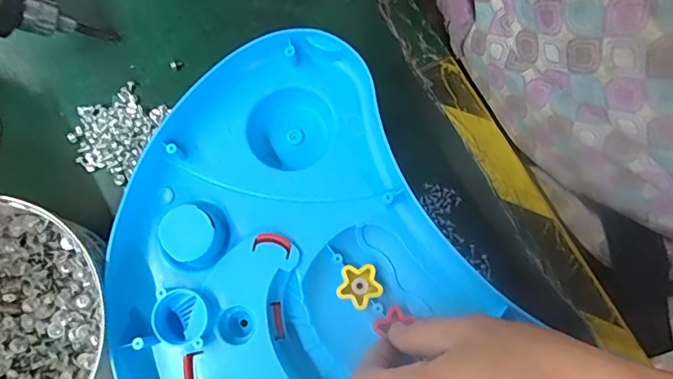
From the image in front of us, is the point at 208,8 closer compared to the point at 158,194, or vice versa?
the point at 158,194

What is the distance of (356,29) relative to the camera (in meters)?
0.354

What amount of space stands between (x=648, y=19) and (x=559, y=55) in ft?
0.137

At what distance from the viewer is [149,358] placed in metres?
0.275

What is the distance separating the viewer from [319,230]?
0.285m

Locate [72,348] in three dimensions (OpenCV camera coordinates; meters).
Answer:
(-0.159, 0.095, 0.287)

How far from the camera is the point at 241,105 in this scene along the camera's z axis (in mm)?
302

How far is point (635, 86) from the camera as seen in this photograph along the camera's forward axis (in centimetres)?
19.7

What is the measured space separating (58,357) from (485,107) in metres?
0.318

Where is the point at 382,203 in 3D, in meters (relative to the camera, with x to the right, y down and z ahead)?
(0.027, 0.009, 0.286)

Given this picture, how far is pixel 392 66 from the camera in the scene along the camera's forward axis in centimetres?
34.8

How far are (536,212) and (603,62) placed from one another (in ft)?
0.453

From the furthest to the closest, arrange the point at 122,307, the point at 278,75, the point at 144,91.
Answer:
the point at 144,91, the point at 278,75, the point at 122,307

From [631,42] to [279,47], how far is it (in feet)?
0.622

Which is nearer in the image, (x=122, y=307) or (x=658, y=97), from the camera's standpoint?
(x=658, y=97)

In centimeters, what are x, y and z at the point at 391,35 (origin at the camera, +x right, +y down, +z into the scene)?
(4.0, -11.3, 35.1)

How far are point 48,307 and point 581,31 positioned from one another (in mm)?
324

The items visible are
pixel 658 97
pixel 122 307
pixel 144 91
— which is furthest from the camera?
pixel 144 91

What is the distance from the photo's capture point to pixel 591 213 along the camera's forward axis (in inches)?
12.27

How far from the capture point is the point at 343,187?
291 millimetres

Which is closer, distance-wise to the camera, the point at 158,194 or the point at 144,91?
the point at 158,194

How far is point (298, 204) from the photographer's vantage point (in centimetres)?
28.8

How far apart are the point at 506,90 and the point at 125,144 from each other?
25.2cm
